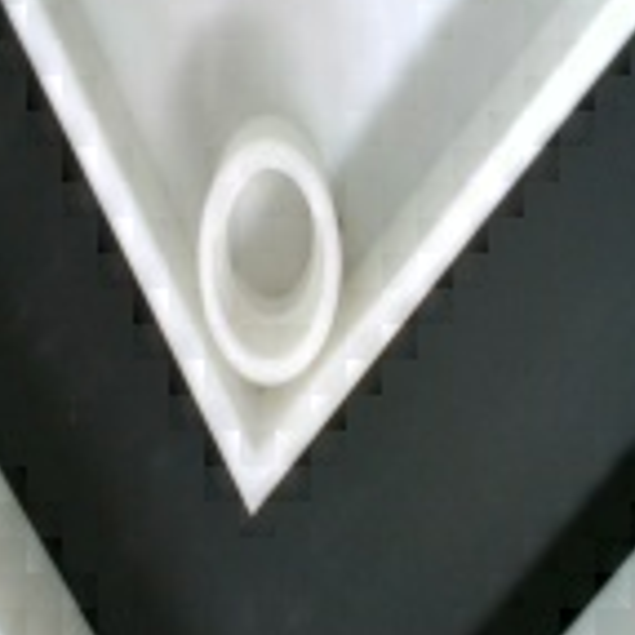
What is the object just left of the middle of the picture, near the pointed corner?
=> A white hollow cylinder
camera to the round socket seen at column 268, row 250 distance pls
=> 183mm.
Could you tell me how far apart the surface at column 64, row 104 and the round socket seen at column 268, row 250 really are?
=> 55mm.
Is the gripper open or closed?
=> Can't tell, no gripper is in view
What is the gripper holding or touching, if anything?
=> Nothing that can be seen
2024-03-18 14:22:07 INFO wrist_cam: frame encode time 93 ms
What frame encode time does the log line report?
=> 93 ms
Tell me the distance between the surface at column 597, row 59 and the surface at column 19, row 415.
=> 153mm.
